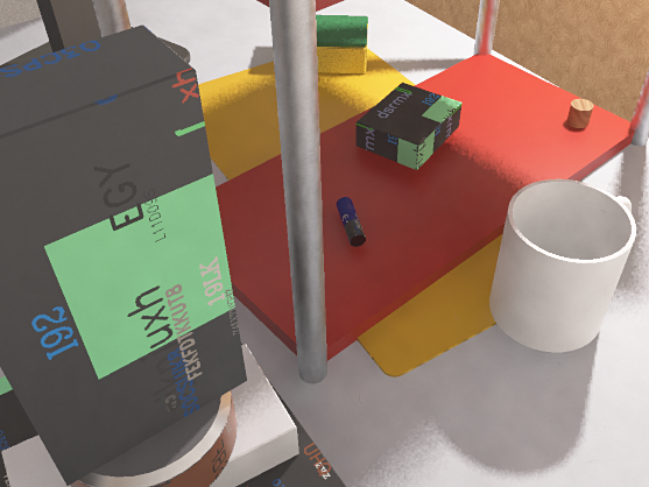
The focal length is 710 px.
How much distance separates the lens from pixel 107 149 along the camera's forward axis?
0.224 m

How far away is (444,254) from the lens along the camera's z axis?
0.591 metres

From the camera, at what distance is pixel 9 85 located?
0.721ft

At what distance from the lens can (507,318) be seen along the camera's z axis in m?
0.536

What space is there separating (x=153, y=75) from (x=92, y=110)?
0.022 metres

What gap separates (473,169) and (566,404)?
25.2 centimetres

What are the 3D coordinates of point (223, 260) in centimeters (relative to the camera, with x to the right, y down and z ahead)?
(-4.0, 0.7, 28.4)

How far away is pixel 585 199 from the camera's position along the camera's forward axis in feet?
1.738

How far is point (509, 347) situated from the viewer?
1.771 ft

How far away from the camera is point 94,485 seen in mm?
312

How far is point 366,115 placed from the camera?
0.686 m

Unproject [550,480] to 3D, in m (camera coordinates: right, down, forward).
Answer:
(0.148, 0.155, 0.462)

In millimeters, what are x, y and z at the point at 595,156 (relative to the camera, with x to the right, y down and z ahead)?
(263, -84, 682)

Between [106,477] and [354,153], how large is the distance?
444 mm

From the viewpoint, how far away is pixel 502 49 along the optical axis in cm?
115.8

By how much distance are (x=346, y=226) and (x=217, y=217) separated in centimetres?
33.8
